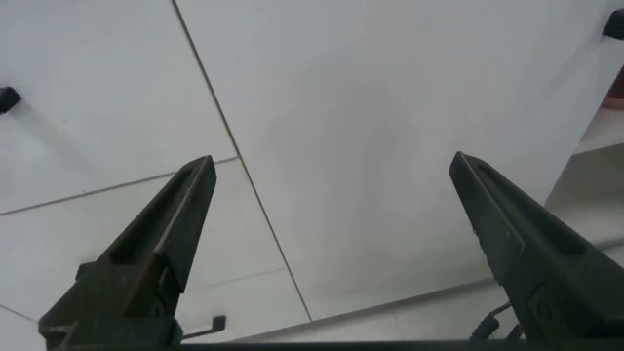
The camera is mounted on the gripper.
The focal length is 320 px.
The distance between the camera and the surface at (498, 36) comes out to 27 centimeters.
From the look of it, the surface at (76, 215) is 33 centimeters from the camera.
The surface at (23, 202) appears at a camera distance of 31 centimeters.
From the look of it, the surface at (428, 46) is 26 centimeters from the camera.
From the viewpoint of this photo, the surface at (585, 77) is 32 centimeters away.
Relative to the camera, the surface at (218, 261) sits at a depth of 43 centimeters.
The z-distance from the camera to the surface at (601, 216) is 67 centimeters.
Between the surface at (76, 215) and the surface at (498, 36), the distance is 44 centimeters.
